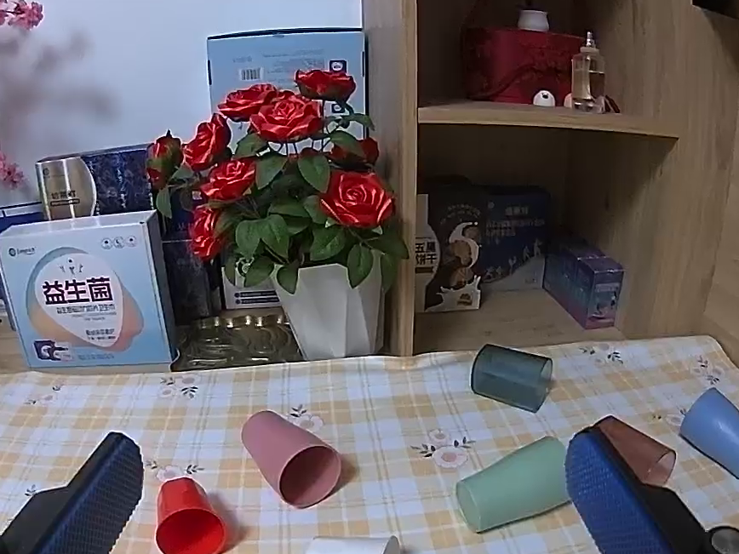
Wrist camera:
Prompt: How long does the pink cup @ (x=290, y=456) measure from end to end (m)? Roughly is fine. Number only.
Response: 0.12

Prompt: Please determine how far apart the white pot @ (x=337, y=322) and the blue cup @ (x=716, y=430) are. I need it in m. Roughly is fine. Number only.
Response: 0.52

Prompt: In this image, which is closer: the boxed product @ (x=87, y=288) or the pink cup @ (x=290, y=456)?
Response: pink cup

Prompt: Which has more distance from the camera: the white pot @ (x=337, y=322) or the blue cup @ (x=716, y=430)?
Response: white pot

